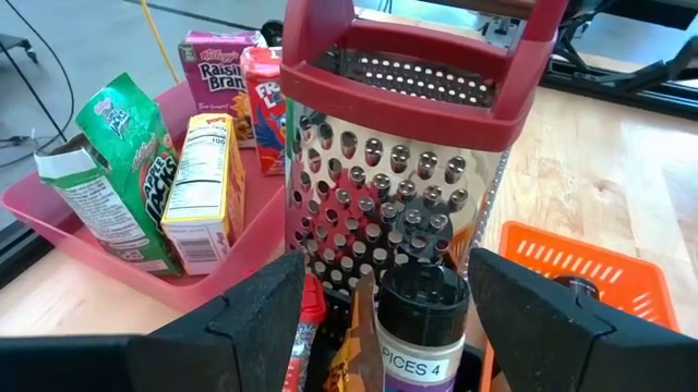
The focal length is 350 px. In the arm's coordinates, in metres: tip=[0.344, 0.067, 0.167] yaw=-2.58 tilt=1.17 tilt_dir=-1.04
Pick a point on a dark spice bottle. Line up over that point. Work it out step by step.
Dark spice bottle: at (420, 325)
Spot straight below the gripper: (368, 338)
Offset right in the picture: about 0.026 m
Offset up in the picture: about 0.011 m
Picture right, in the arm's axes = (cos(yaw), sin(yaw)) = (cos(-2.58), sin(-2.58)) = (-0.846, -0.533)
Picture up, in the arm's axes = (-sin(yaw), cos(yaw)) = (0.533, -0.846)
Move = offset right * picture right + offset up * picture up = 0.026 * (-0.846, -0.533) + 0.011 * (0.533, -0.846) = (-0.016, -0.023) m
New position = tip + move = (0.344, 0.067) + (-0.016, -0.023) = (0.328, 0.044) m
Distance to move = sqrt((-0.016)^2 + (-0.023)^2) = 0.028 m
Lined up before moving (within 0.02 m)? 0.028 >= 0.02, so no
